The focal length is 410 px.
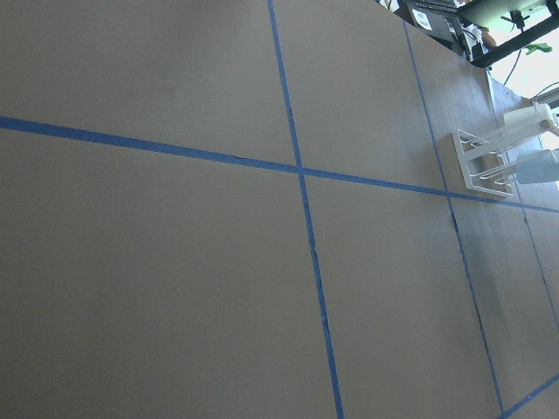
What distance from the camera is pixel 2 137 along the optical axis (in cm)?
30.8

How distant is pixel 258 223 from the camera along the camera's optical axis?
1.477 feet

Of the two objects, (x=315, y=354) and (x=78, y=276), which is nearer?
(x=78, y=276)

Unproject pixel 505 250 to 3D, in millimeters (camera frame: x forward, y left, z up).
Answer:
(887, -493, -86)

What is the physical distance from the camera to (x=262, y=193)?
1.530 feet

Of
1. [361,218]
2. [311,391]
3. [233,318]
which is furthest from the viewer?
[361,218]

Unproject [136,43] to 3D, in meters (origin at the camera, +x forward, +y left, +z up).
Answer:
(0.412, 0.145, 0.171)

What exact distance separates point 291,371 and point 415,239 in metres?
0.336

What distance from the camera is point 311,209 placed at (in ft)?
1.683

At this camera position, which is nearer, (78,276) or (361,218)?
(78,276)

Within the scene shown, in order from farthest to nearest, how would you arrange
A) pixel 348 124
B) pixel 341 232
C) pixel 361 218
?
pixel 348 124
pixel 361 218
pixel 341 232

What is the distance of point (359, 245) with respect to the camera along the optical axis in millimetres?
557

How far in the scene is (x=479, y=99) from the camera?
1.063 m

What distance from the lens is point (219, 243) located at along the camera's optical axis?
409 mm

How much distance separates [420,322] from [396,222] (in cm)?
15.4

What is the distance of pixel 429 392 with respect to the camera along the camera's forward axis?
56.6cm

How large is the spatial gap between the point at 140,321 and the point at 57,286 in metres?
0.070

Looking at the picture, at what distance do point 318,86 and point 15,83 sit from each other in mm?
393

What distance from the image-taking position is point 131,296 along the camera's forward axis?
1.107 feet

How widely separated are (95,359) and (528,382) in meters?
0.809

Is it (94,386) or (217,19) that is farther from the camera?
(217,19)

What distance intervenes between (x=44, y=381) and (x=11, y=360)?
0.027 meters

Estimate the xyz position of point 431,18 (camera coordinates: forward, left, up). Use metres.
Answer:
(1.105, -0.412, 0.527)
